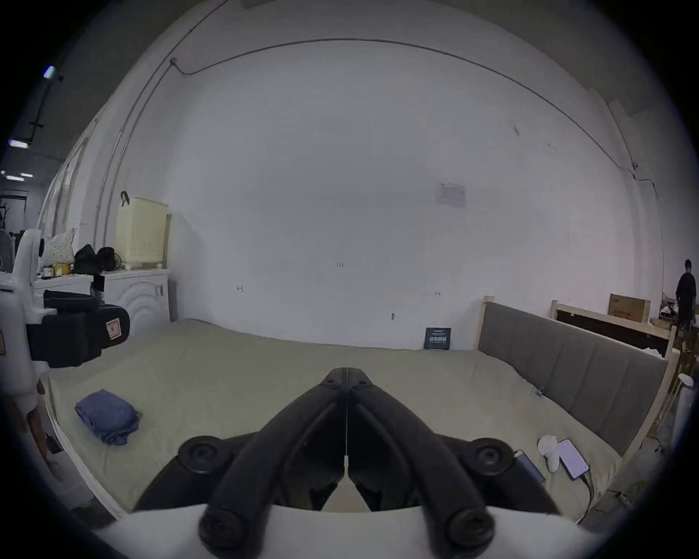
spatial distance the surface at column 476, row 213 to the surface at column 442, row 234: 12.2 inches.
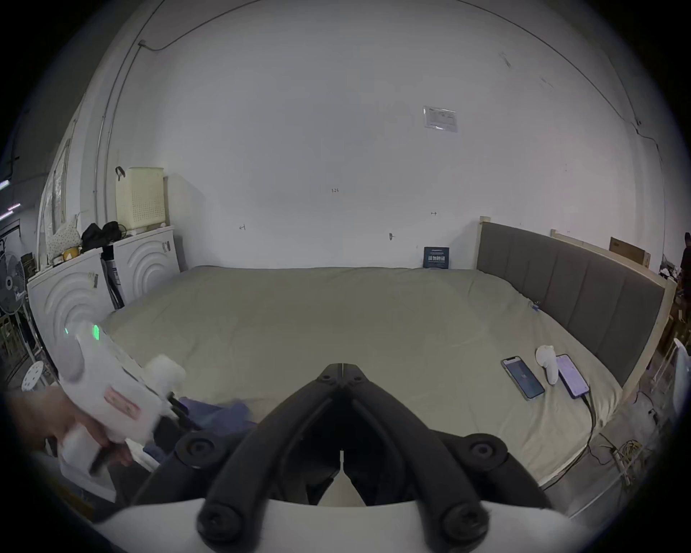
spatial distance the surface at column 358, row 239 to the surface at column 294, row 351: 34.6 inches.
